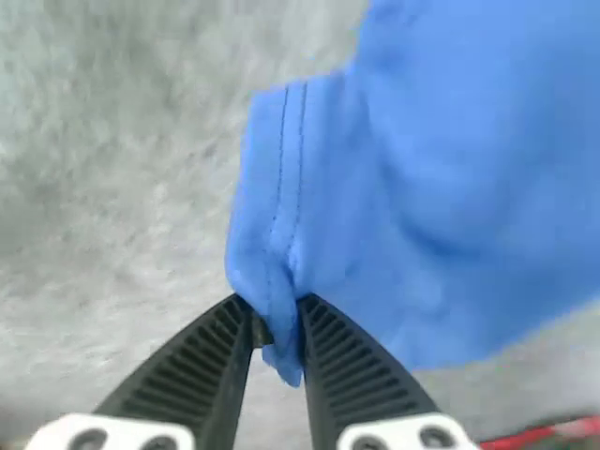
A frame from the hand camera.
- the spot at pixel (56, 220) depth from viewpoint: 222mm
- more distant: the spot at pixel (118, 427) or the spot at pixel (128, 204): The spot at pixel (128, 204)
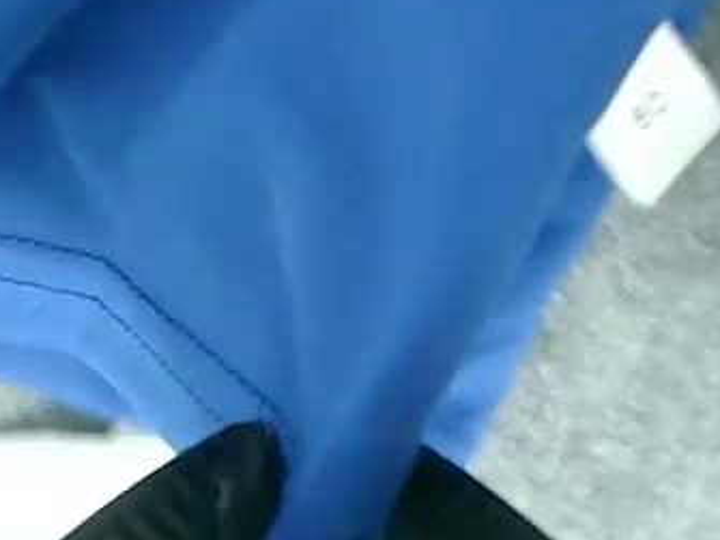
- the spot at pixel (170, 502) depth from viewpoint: 112mm
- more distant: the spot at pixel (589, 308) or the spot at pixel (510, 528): The spot at pixel (589, 308)
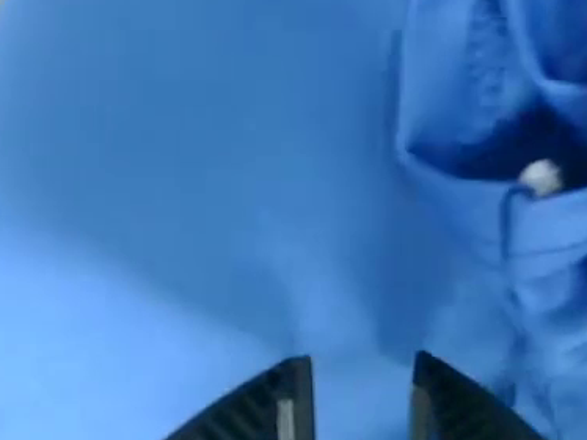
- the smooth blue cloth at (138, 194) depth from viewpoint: 125mm
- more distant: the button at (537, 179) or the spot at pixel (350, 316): The spot at pixel (350, 316)
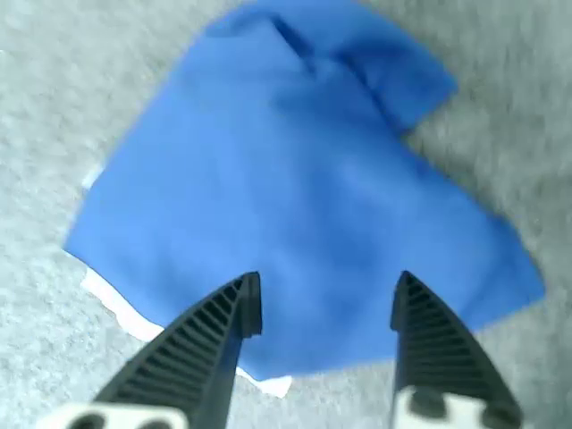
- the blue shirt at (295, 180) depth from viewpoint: 235mm
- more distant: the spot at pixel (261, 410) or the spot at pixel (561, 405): The spot at pixel (261, 410)
